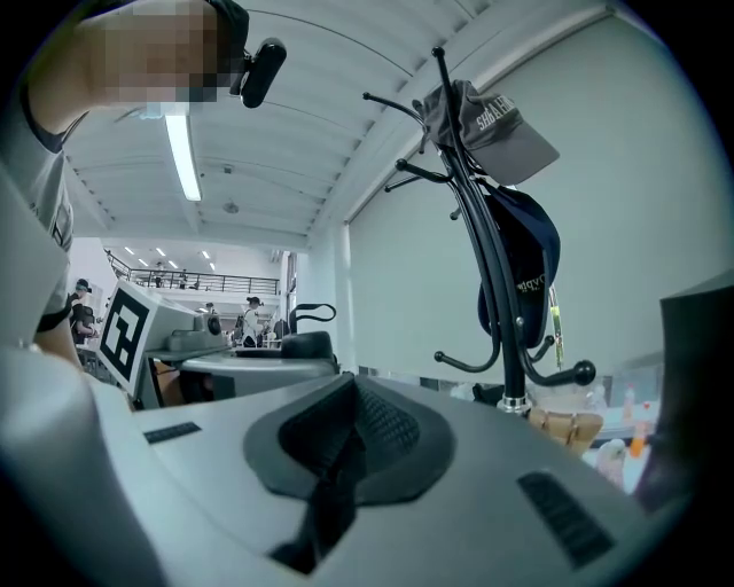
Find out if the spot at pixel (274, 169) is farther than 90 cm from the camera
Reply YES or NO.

YES

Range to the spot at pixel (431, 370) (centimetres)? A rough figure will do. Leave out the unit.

106

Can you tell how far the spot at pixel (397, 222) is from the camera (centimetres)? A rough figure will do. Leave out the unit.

142

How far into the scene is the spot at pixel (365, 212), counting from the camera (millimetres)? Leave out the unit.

1879

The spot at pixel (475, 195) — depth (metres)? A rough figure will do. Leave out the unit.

0.23

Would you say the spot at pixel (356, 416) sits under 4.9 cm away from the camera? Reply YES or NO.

NO

